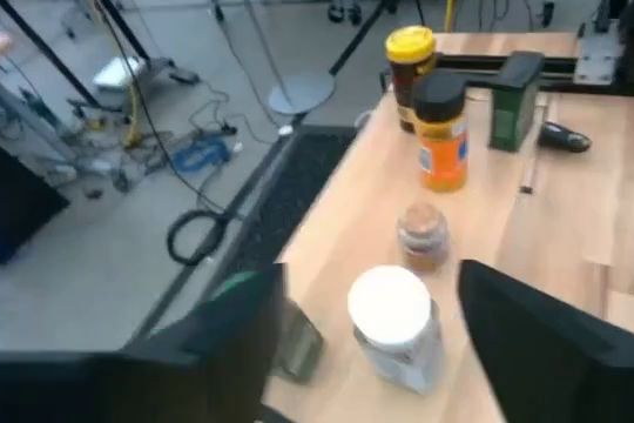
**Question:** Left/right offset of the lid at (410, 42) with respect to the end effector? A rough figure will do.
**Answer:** That's 6 centimeters right.

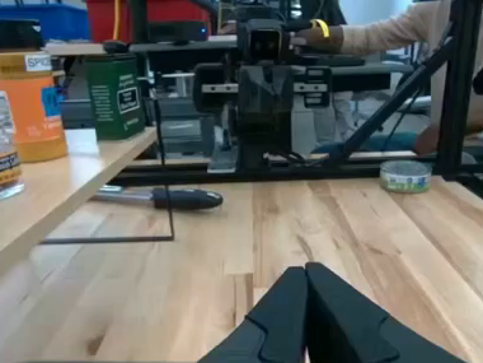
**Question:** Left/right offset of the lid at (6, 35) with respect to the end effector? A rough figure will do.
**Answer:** That's 22 centimeters left.

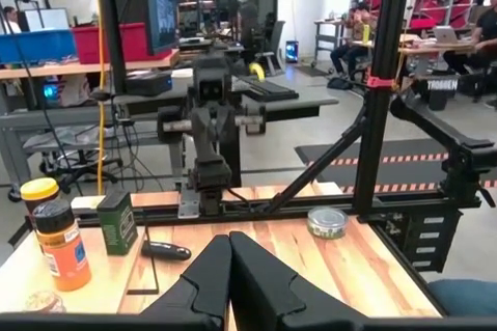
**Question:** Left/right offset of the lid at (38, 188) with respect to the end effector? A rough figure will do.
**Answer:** That's 24 centimeters left.

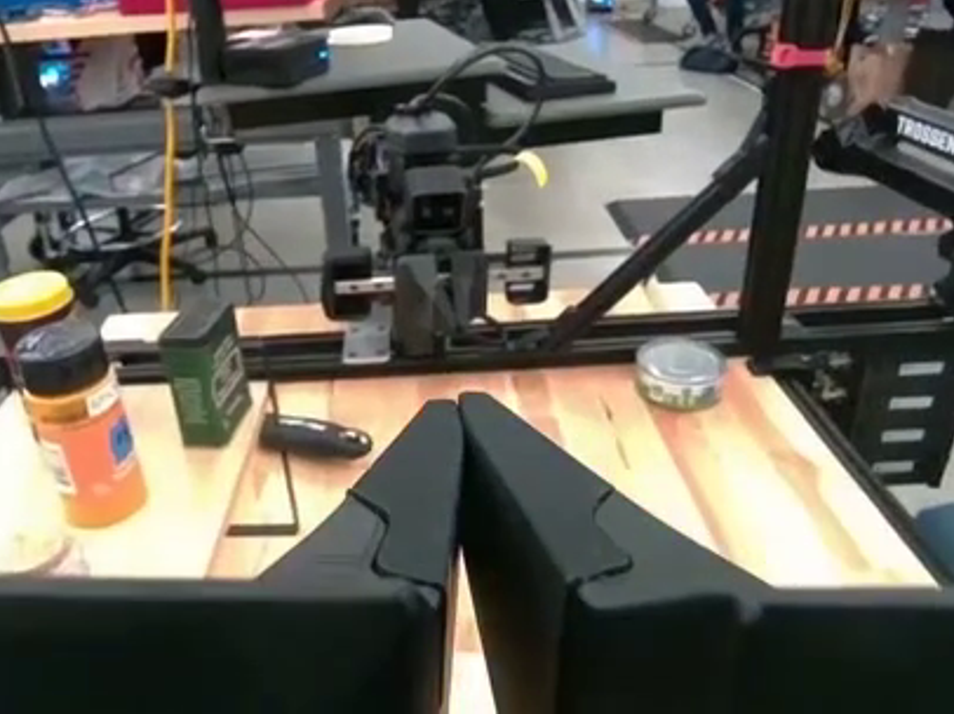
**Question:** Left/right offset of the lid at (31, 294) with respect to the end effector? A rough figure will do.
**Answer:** That's 24 centimeters left.

